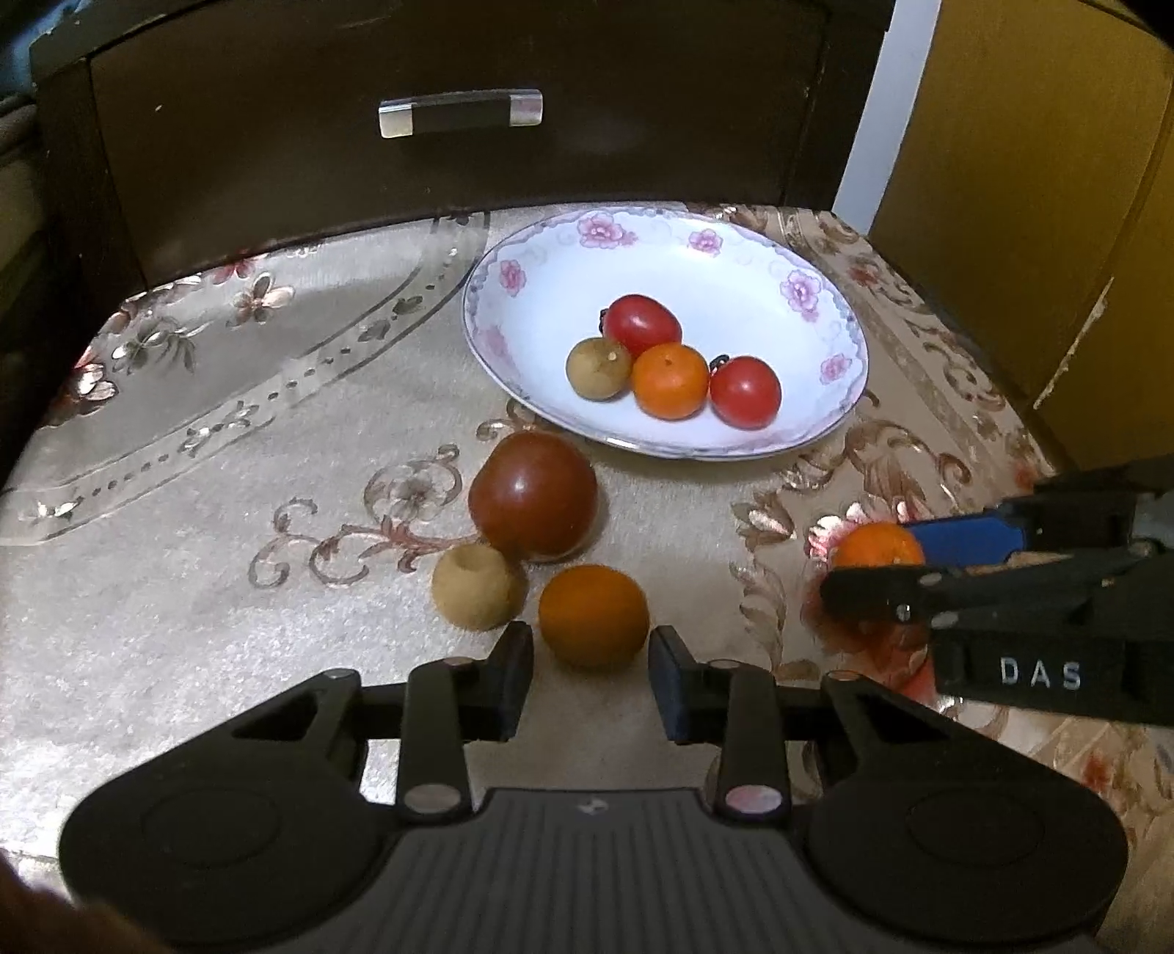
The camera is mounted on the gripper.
Find the true width of the tan fruit. Give it in cm. Tell me briefly. The breadth of the tan fruit is about 2.9 cm.
Depth-wise, which is further back, the white floral plate or the tan fruit? Use a full sentence. When the white floral plate and the tan fruit are compared by camera distance, the farther is the white floral plate.
Depth check: which is nearer the camera, the metal handle or the orange? Use a full sentence. Looking at the metal handle and the orange, what sits nearer the lens is the orange.
Looking at this photo, what's the depth of the dark red tomato (cm)? Use a full sentence. The camera is separated from the dark red tomato by 15.9 cm.
